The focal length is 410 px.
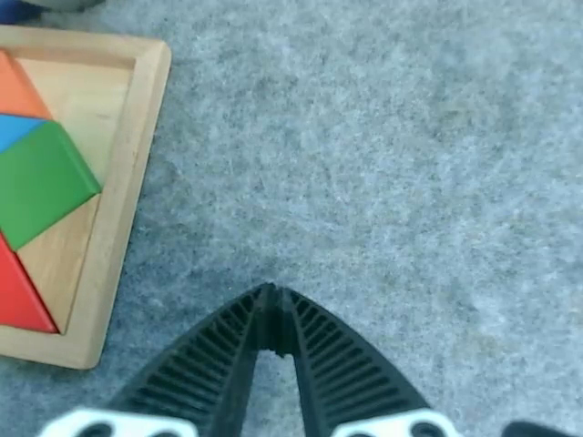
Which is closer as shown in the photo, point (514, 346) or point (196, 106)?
point (514, 346)

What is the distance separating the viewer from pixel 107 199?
0.144 meters

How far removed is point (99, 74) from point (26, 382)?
0.116 meters

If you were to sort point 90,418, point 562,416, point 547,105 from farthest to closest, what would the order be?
point 547,105
point 562,416
point 90,418

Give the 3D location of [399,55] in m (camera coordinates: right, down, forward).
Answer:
(0.037, -0.062, 0.155)

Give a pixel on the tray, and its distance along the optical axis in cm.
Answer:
(119, 208), 14.3 cm

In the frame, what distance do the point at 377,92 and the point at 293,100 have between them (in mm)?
31

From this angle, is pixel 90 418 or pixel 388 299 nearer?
pixel 90 418

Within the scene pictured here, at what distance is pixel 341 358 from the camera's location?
0.096m

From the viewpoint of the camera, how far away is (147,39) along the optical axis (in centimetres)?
15.6

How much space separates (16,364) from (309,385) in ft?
0.380

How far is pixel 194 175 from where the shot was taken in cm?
15.2

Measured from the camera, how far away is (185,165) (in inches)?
6.03

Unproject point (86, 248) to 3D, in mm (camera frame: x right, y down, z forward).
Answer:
(-74, 10, 141)

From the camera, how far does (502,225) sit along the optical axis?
0.461ft

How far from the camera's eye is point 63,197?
0.468 feet

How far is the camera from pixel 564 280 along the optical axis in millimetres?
135

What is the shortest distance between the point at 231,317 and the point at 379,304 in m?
0.053
